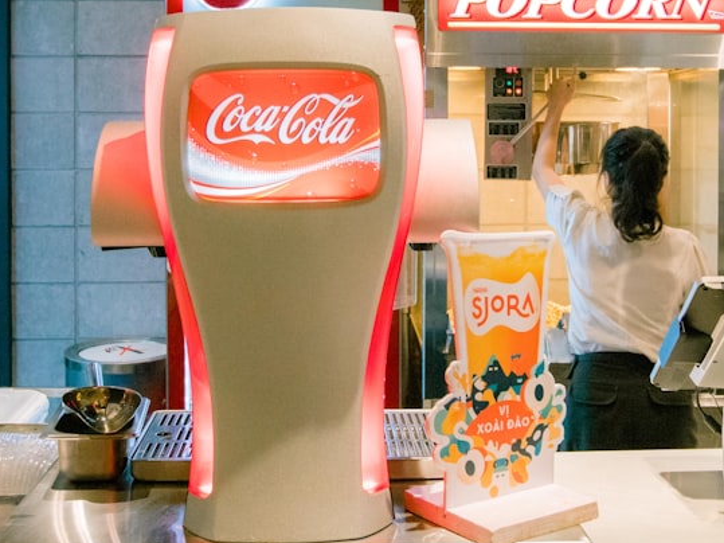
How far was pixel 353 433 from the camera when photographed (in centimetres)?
124

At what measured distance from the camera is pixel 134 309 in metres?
4.77

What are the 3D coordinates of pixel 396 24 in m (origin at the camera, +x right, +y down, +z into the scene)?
(0.04, -0.26, 1.23)

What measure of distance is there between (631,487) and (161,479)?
82 cm

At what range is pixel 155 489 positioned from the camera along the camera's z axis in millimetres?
1417

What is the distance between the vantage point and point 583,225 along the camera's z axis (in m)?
3.15

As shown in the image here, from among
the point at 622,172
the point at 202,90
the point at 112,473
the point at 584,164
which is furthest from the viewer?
the point at 584,164

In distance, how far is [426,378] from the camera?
3.87m

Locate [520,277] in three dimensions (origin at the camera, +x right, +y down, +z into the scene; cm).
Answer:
(18, 1, 126)

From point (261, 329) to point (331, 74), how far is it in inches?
10.9

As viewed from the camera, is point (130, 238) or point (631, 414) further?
point (631, 414)

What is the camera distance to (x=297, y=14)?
1198mm

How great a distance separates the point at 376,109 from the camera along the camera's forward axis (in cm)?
120

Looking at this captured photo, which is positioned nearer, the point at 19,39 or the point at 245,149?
the point at 245,149

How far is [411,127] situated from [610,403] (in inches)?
80.0

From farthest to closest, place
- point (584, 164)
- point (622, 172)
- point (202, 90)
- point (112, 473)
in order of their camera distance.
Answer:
point (584, 164), point (622, 172), point (112, 473), point (202, 90)

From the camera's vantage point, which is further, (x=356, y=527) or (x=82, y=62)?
(x=82, y=62)

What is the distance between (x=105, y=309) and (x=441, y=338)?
1.62 m

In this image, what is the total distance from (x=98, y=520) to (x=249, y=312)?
0.31 meters

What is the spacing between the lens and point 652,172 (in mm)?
2963

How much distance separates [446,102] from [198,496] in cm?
276

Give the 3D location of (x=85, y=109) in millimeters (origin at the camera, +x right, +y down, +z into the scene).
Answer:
(-1113, -654, 4720)

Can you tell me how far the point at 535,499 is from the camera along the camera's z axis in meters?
1.29
